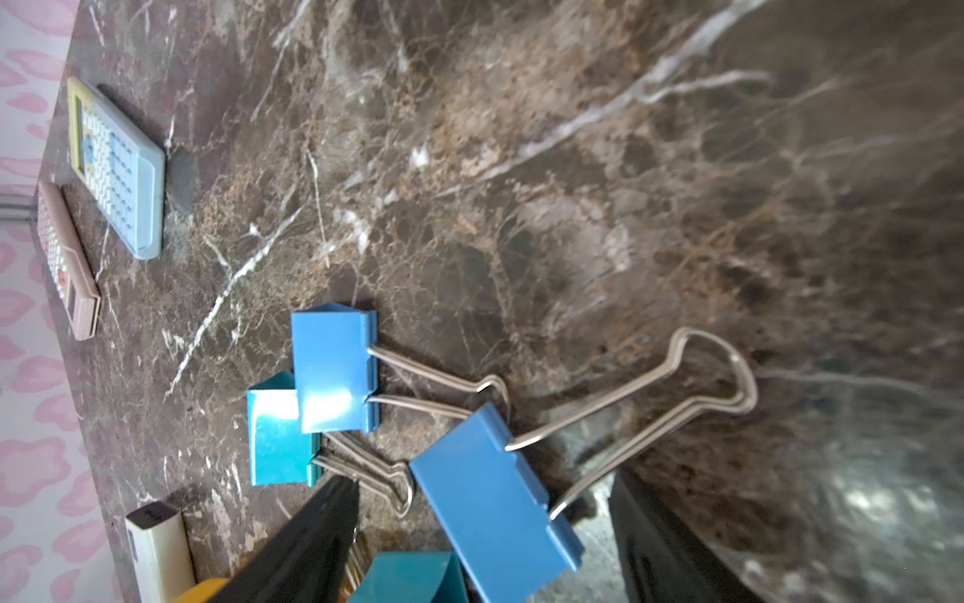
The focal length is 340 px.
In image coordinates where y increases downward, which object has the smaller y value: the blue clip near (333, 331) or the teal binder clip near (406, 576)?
the blue clip

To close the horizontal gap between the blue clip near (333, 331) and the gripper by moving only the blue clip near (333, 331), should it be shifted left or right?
right

